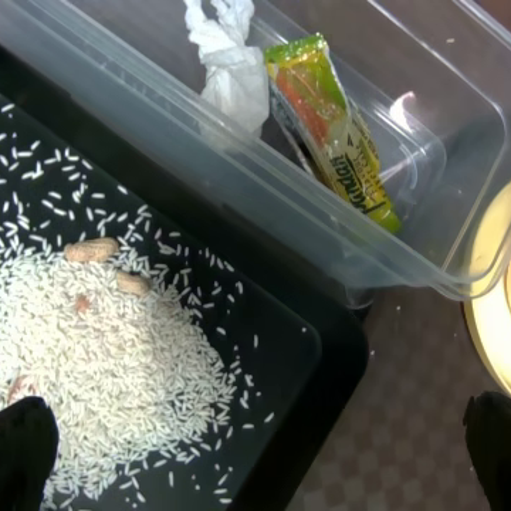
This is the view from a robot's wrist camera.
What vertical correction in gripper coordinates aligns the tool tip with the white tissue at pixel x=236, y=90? up: 4.3 centimeters
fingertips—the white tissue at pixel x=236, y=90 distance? 20.0 centimeters
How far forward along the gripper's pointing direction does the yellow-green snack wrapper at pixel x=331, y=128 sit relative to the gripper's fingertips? 21.4 centimeters
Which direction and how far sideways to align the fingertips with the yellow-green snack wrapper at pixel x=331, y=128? right: 4.6 centimeters
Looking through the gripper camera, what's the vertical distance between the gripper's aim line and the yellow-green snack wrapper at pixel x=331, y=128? up: 1.9 centimeters
